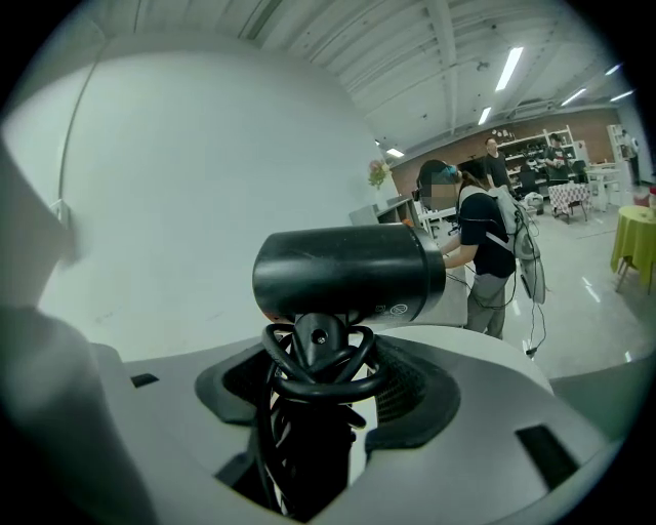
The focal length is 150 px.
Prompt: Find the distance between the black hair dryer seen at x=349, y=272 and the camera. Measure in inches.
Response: Maybe 3.8 in.

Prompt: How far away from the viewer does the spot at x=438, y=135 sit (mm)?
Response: Roughly 3445 mm.

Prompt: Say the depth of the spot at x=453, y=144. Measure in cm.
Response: 343.7 cm, roughly.

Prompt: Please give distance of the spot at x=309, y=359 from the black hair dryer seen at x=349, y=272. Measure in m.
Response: approx 0.061 m

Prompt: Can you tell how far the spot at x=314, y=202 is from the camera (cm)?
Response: Looks like 62.0 cm.

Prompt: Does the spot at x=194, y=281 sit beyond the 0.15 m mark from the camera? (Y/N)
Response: Y

